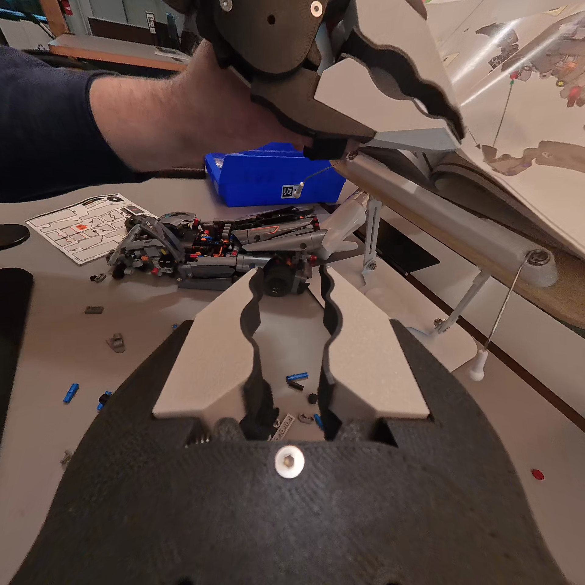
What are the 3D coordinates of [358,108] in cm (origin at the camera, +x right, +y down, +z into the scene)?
(3.6, -10.2, 13.5)

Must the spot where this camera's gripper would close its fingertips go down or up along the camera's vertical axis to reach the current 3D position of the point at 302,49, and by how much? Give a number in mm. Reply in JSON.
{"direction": "up", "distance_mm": 105}

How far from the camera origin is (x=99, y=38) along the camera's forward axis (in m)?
1.694

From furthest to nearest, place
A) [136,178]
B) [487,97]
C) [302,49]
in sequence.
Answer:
[136,178] → [487,97] → [302,49]

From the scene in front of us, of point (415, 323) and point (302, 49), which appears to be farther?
point (415, 323)

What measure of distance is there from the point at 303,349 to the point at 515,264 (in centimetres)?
20.7

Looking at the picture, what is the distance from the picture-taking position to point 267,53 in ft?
0.390

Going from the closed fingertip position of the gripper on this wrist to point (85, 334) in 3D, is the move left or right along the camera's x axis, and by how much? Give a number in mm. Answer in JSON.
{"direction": "left", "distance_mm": 225}

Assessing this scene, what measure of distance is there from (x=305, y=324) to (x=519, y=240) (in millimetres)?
220

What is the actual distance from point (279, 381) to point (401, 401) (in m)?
0.211

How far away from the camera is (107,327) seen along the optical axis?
0.906 feet

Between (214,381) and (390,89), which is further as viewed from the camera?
(390,89)

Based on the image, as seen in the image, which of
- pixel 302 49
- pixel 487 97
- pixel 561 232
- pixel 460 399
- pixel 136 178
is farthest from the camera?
pixel 136 178

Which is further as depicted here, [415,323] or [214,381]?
[415,323]

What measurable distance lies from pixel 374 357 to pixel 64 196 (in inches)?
24.12

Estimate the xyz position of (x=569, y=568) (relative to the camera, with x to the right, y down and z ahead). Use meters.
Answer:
(0.211, 0.211, 0.187)

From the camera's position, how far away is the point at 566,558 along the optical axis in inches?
7.54

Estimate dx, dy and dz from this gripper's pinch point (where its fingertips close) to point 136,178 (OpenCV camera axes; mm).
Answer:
(-143, -90, 73)

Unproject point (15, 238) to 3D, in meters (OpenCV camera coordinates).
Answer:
(-0.390, -0.076, 0.345)

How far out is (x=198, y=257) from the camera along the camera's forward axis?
0.309 meters

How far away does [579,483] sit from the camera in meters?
0.230

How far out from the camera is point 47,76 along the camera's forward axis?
0.583 feet

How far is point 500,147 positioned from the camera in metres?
0.157

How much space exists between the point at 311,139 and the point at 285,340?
0.693 feet

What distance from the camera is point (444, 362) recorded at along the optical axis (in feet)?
0.996

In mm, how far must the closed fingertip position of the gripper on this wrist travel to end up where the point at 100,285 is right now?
297

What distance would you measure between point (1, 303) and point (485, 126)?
18.30 inches
